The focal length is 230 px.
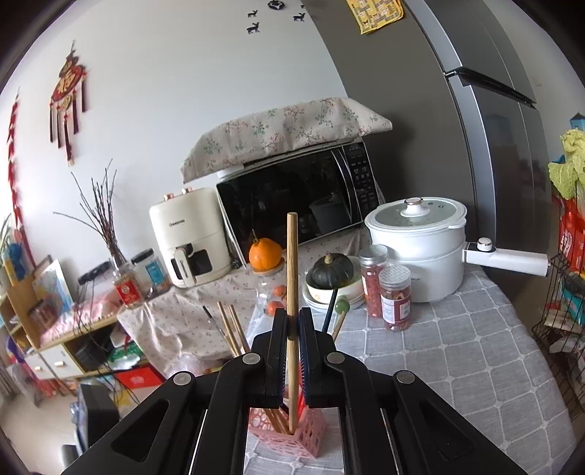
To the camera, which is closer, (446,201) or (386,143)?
(446,201)

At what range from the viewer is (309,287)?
511 mm

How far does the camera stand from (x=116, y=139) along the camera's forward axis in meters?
0.663

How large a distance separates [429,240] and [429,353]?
0.652 feet

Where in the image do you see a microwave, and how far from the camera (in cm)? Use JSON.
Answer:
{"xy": [300, 201], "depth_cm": 61.2}

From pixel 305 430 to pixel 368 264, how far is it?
0.296m

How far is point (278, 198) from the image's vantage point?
0.596 meters

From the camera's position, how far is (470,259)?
35.4 cm

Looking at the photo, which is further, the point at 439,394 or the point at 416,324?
the point at 416,324

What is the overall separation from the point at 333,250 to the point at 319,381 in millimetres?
662

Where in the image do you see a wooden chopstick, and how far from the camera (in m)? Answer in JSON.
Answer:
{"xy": [291, 263], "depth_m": 0.132}

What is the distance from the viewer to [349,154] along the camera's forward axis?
1.925ft

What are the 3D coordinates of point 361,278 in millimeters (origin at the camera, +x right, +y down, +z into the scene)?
(143, 45, 466)

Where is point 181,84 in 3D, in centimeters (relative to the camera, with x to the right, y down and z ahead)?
(-48.6, -74.7, 66.4)

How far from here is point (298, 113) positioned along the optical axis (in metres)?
0.510

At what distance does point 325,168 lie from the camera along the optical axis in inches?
23.25

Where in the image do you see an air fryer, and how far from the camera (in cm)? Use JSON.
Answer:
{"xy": [190, 238], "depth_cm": 62.3}

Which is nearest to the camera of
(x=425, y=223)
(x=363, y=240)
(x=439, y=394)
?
(x=439, y=394)

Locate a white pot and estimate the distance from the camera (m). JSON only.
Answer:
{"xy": [421, 238], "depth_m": 0.354}

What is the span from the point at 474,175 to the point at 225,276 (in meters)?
0.788

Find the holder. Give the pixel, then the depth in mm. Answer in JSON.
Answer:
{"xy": [294, 438], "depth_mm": 175}

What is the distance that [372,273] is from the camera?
40.0 centimetres
